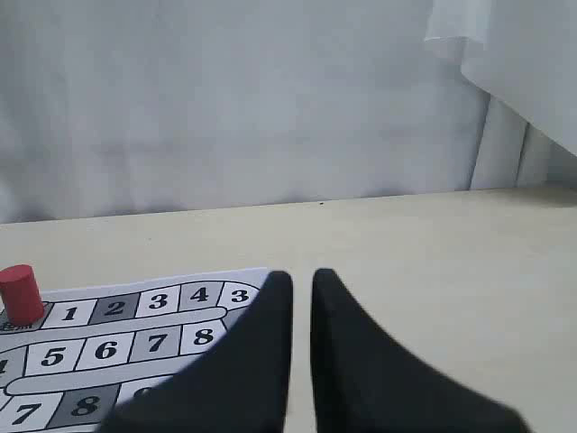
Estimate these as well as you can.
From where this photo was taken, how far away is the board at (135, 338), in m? It's roughly 0.444 m from the lens.
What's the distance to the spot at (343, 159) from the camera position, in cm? The camera is 72.1 cm from the spot at (343, 159).
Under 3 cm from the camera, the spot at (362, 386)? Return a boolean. false
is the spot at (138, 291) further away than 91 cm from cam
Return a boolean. false
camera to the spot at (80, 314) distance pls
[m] 0.482 m.
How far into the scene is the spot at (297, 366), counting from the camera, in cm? I'd estimate 40.2 cm.
